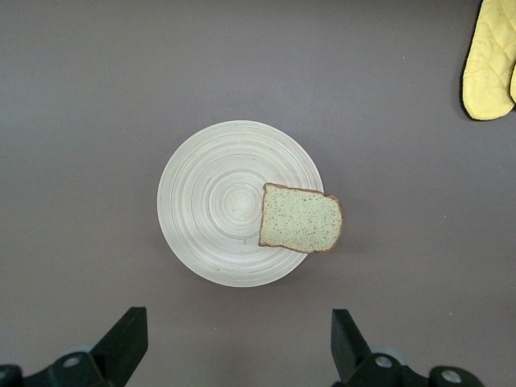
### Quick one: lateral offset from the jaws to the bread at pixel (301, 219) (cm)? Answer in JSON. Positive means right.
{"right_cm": 8.1}

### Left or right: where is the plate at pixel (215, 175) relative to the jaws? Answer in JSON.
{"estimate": "left"}

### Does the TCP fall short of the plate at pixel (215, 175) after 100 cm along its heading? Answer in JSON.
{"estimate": false}

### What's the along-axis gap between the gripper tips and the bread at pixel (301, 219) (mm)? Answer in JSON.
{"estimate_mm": 373}

